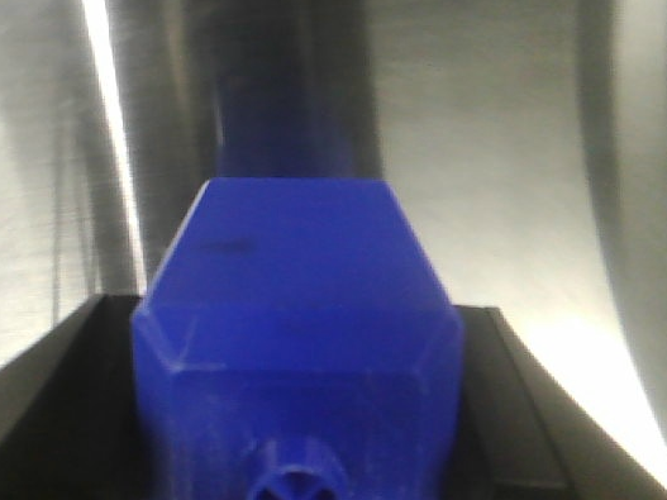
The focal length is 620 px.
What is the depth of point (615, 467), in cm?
6.9
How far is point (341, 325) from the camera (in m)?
0.079
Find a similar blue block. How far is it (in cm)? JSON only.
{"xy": [298, 333], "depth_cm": 7.8}
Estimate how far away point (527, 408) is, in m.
0.080
